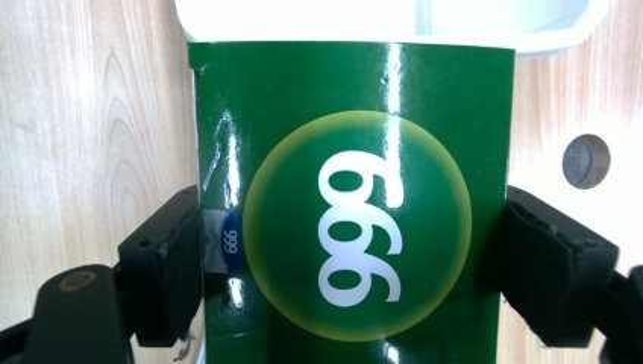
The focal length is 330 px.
**Question:** Is the width of the grey disc above 0.02 metres?
**Answer:** Yes

**Question:** How far is the yellow circle from me, looking through this camera in metres?
**Answer:** 0.078 metres

